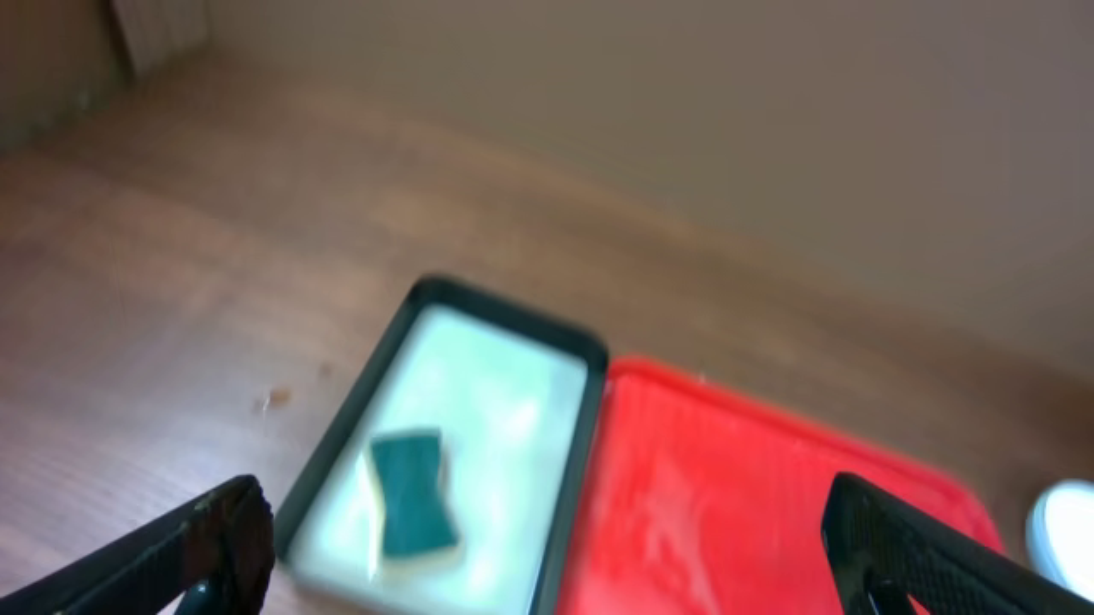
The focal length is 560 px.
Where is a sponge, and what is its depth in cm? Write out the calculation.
Position in the image: (419, 537)
Edges: (405, 433), (422, 565)
Apparent size = sqrt((422 - 405)^2 + (565 - 433)^2) = 133 px
Real size: about 9.1 cm
Depth = focal length * real size / apparent size = 560 * 9.1 / 133 = 38.3 cm
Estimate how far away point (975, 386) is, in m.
0.672
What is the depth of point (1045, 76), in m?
0.510
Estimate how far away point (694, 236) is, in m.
0.712
